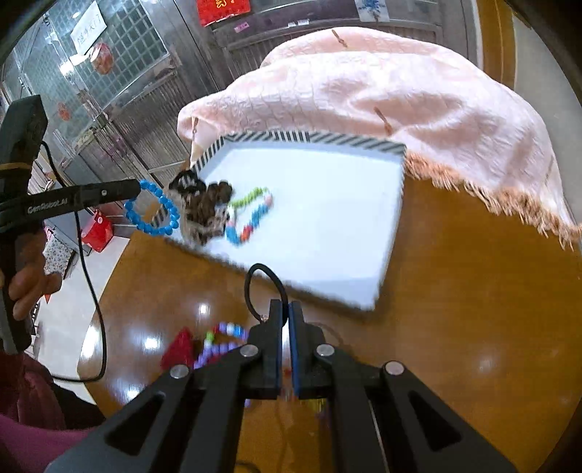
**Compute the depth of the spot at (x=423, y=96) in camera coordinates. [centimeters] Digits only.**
20.4

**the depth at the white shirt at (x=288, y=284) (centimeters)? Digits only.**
No white shirt in view

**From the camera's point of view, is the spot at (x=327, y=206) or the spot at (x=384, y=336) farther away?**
spot at (x=327, y=206)

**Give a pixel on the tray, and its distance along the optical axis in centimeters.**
(x=312, y=137), 30.7 centimeters

